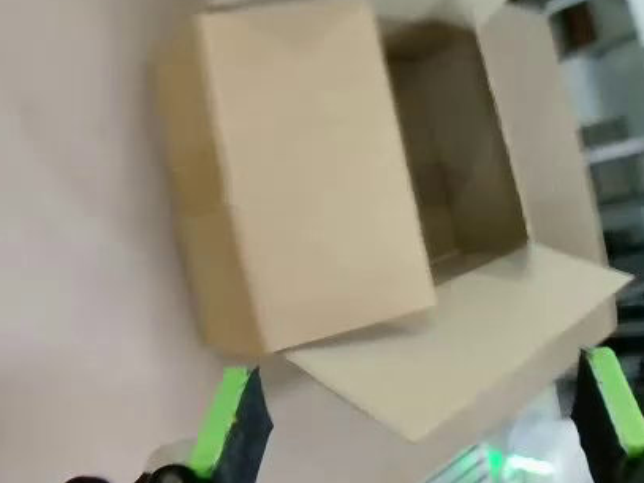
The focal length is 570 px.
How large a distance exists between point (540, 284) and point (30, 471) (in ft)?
1.496

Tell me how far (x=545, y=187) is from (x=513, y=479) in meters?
0.489

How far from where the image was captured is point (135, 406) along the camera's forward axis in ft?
1.400

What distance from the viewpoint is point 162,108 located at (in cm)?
46.6

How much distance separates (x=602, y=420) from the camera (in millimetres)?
107

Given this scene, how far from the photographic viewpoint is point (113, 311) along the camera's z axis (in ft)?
1.401

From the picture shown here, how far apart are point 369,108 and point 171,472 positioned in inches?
13.11

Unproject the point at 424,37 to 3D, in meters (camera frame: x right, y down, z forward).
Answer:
(0.109, -0.219, 0.583)

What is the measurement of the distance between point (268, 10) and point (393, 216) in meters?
0.173

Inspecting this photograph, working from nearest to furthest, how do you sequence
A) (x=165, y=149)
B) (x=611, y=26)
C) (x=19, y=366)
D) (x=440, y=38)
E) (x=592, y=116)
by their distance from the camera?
(x=19, y=366) → (x=165, y=149) → (x=440, y=38) → (x=592, y=116) → (x=611, y=26)

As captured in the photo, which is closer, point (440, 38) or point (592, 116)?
point (440, 38)

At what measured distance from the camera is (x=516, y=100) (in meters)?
0.810

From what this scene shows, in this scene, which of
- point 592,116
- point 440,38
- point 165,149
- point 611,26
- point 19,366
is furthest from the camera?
point 611,26

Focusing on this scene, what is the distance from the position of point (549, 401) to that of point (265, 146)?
803 mm

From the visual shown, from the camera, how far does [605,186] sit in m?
2.589

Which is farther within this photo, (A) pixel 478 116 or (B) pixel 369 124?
(A) pixel 478 116

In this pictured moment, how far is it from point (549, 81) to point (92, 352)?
813mm

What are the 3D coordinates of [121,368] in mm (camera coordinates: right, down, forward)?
(-158, 100, 425)

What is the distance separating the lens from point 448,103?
649mm

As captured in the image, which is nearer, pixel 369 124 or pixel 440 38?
pixel 369 124

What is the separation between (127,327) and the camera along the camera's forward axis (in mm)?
431

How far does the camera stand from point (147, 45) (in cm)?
46.7

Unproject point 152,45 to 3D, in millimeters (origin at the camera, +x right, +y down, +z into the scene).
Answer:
(-151, -169, 469)
